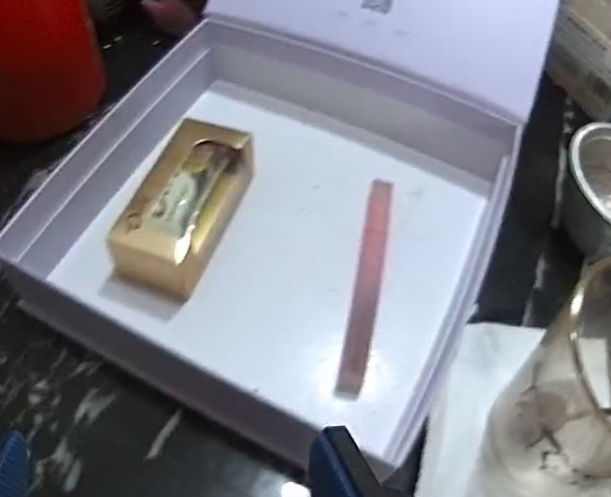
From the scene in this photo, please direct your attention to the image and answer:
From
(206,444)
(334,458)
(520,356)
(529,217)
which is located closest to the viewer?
(334,458)

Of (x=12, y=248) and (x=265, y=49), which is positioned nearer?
(x=12, y=248)

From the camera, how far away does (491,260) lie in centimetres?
34.2

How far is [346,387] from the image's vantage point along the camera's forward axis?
28.3cm

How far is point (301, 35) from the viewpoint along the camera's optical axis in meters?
0.354

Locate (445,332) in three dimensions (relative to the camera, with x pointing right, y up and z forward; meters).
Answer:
(0.075, -0.043, 0.298)

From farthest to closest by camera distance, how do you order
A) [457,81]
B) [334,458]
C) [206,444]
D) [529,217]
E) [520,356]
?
[529,217]
[457,81]
[520,356]
[206,444]
[334,458]

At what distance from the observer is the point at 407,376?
0.292 meters

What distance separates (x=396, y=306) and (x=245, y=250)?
0.299 ft

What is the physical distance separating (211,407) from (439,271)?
152 millimetres

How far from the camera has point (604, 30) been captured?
1.275 feet

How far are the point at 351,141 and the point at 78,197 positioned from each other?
0.181 meters

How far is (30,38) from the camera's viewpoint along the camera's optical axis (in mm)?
307

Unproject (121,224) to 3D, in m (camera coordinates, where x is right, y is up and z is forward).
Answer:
(-0.095, 0.013, 0.288)

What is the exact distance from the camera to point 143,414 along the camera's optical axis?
0.272 m

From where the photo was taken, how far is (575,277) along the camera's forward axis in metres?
0.339

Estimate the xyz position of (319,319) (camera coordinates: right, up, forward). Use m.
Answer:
(0.008, -0.038, 0.307)

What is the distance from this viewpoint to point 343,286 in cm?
32.0

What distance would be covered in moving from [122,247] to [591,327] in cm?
23.2

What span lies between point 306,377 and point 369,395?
0.033m

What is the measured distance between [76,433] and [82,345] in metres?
0.051

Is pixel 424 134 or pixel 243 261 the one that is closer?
pixel 243 261

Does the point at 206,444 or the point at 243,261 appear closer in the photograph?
the point at 206,444
